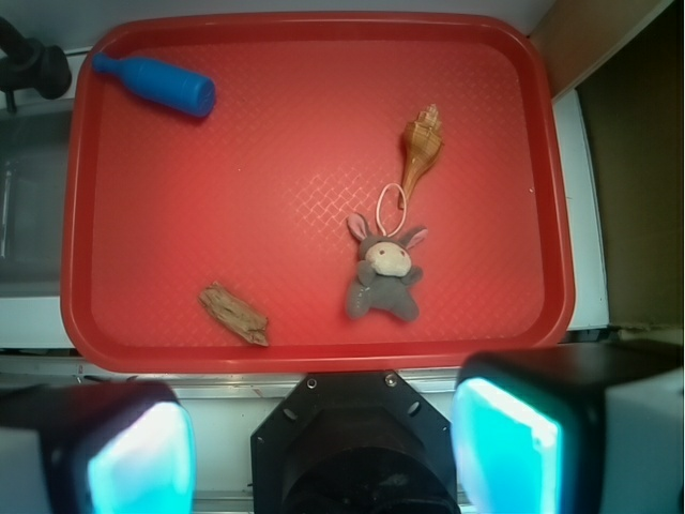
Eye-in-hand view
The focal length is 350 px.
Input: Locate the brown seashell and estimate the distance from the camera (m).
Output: column 420, row 146, 0.27 m
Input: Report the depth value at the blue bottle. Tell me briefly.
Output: Close to 0.27 m.
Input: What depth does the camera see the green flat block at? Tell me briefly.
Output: I can't find the green flat block in this picture.
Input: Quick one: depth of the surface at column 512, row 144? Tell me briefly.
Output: Its depth is about 0.29 m.
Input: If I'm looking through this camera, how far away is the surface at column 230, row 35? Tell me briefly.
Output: Its depth is about 0.30 m.
